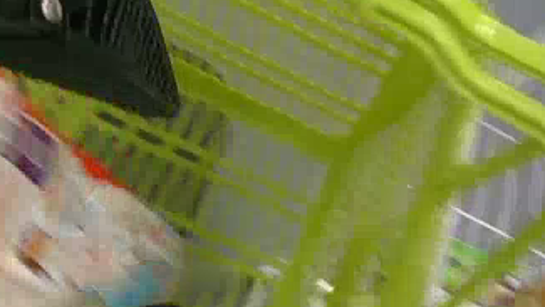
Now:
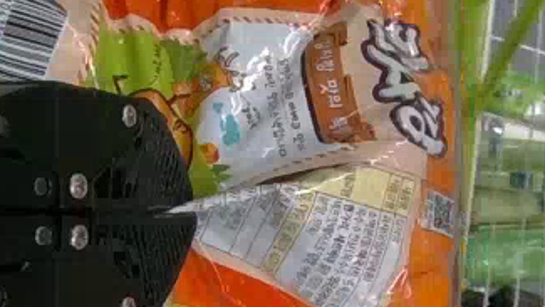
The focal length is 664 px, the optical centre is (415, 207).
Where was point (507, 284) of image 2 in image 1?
out of view
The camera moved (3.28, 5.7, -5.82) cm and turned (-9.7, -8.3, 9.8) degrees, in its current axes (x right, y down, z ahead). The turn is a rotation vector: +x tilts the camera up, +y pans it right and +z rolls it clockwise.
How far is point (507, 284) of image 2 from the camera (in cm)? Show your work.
In image 1: out of view, so can't triangulate
Depth ≈ 74.5 cm
